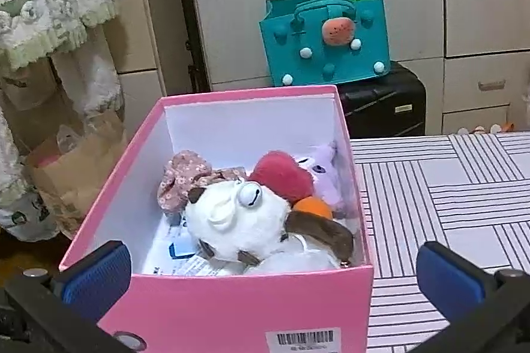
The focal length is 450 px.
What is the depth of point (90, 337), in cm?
6.9
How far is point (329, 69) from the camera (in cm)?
106.7
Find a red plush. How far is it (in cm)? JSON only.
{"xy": [278, 172], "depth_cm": 42.1}
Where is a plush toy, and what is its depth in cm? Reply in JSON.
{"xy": [325, 156], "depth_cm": 50.0}
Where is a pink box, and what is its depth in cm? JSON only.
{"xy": [191, 321], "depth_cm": 27.6}
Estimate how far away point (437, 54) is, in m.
1.258
